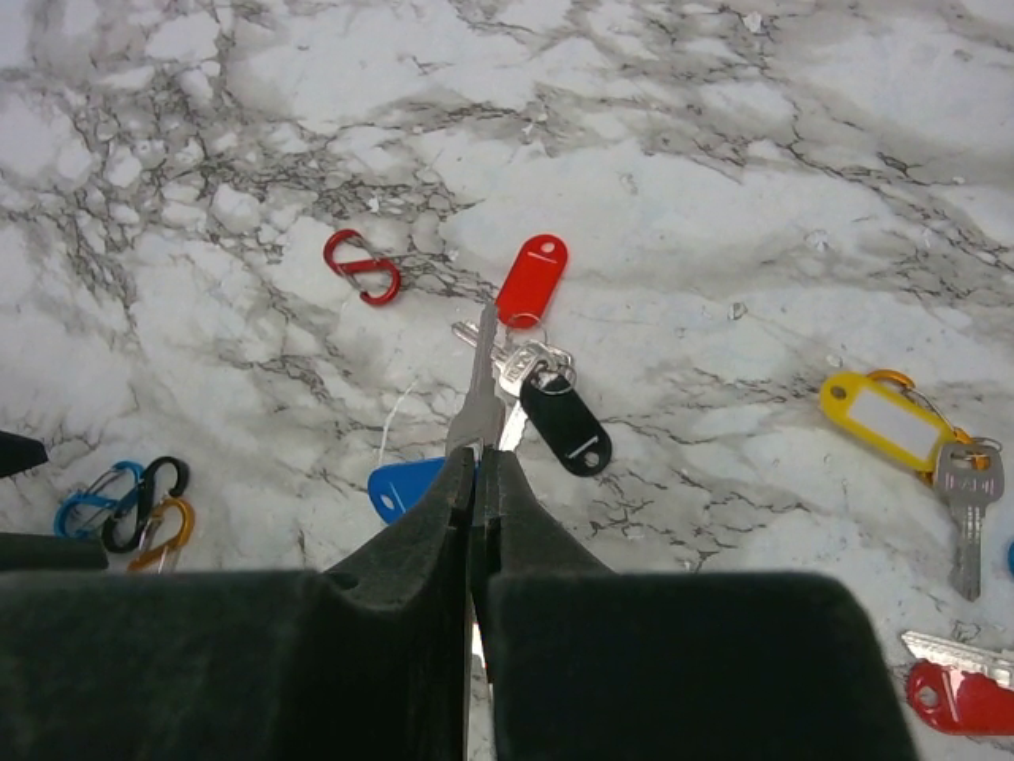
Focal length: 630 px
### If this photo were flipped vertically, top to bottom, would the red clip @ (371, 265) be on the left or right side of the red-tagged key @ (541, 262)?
Left.

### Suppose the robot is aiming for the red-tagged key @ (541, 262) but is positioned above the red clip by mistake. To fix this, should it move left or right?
Right.

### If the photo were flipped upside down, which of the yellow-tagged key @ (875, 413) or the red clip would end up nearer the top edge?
The yellow-tagged key.

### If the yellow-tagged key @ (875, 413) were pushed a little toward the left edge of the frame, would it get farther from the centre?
No.

